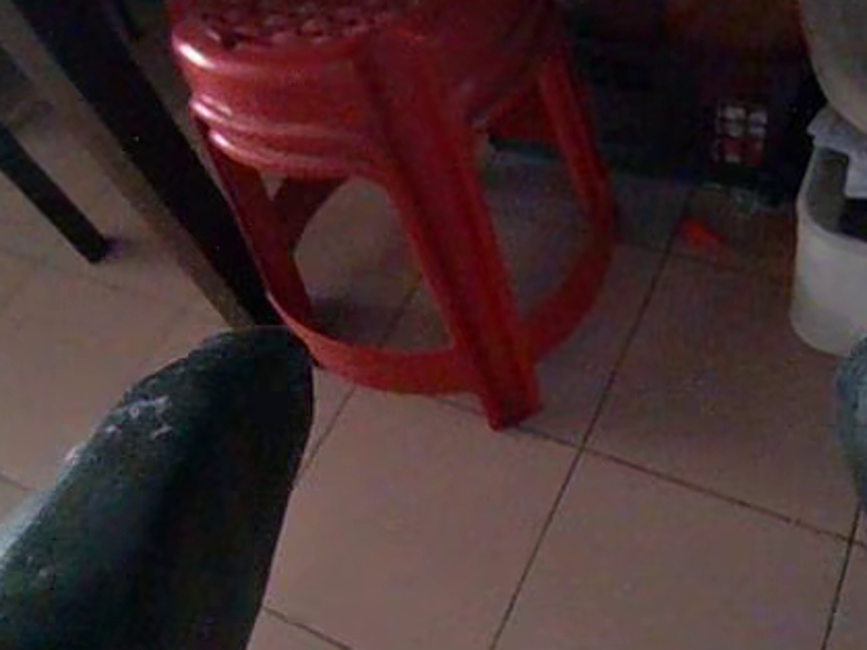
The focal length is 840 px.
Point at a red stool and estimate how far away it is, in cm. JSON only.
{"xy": [365, 23], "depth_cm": 57.4}
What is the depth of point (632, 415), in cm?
88.6
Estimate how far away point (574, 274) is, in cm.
83.8
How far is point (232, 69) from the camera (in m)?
0.59
